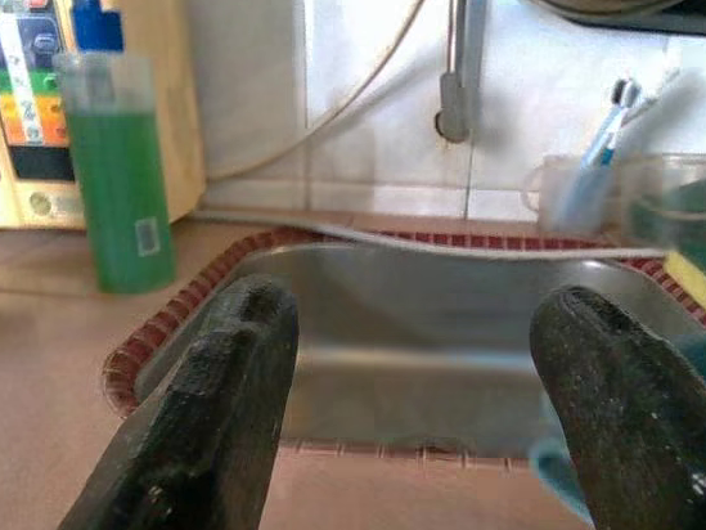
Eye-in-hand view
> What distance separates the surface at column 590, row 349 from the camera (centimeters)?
around 8.0 cm
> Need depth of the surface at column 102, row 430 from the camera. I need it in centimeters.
around 26.4 cm
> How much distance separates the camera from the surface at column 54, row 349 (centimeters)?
around 33.7 cm
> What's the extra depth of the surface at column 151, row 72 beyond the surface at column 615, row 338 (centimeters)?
around 31.3 cm
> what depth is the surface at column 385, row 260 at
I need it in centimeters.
around 55.7 cm
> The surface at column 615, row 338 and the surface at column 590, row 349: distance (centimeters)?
around 0.4 cm
